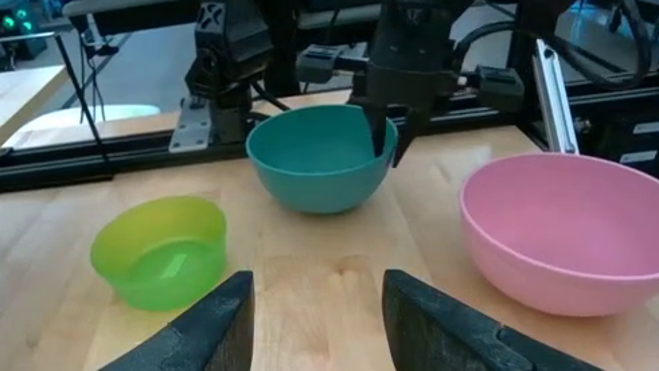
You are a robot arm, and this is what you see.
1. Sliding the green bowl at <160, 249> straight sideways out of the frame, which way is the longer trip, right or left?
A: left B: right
B
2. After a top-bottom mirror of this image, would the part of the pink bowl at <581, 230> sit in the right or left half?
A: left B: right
B
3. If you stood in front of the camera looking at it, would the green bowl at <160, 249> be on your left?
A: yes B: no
B
